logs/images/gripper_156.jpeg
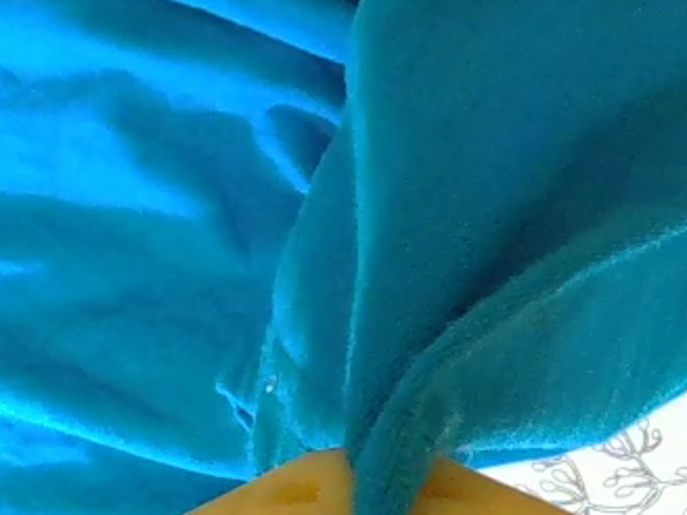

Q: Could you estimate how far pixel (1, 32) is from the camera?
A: 23.0 cm
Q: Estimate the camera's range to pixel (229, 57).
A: 23.2 cm
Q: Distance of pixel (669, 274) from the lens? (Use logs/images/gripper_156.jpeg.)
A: 21.1 cm
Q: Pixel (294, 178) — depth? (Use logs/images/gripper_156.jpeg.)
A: 24.4 cm
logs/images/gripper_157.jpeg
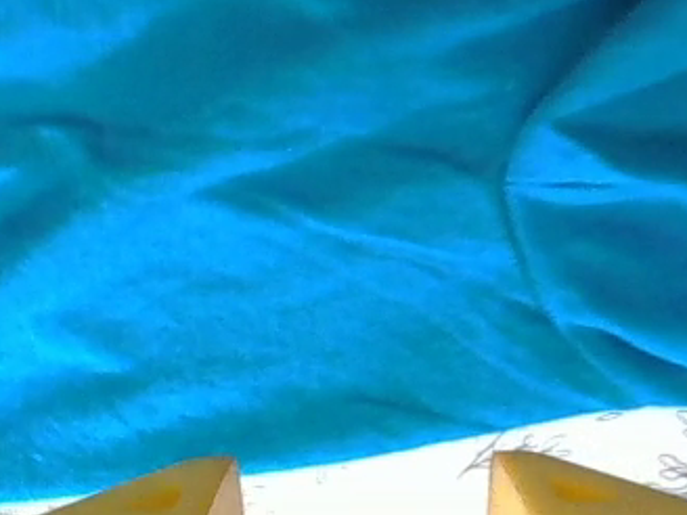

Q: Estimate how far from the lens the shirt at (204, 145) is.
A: 17.7 cm
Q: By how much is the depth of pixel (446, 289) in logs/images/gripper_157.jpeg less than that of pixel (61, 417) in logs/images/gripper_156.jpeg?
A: 7.3 cm
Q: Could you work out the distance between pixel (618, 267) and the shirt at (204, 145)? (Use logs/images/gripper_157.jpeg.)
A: 9.1 cm
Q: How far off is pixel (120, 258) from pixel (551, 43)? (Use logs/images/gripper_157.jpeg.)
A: 10.8 cm
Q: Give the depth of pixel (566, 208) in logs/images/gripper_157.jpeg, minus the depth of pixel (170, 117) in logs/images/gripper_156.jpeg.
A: -7.6 cm
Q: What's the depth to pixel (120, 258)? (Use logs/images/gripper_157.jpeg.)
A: 19.3 cm
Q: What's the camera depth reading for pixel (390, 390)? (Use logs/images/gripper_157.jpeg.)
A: 19.4 cm
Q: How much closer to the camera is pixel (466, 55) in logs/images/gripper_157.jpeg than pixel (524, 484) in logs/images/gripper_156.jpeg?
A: 10.3 cm
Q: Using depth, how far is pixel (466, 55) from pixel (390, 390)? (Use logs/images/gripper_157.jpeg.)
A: 7.9 cm
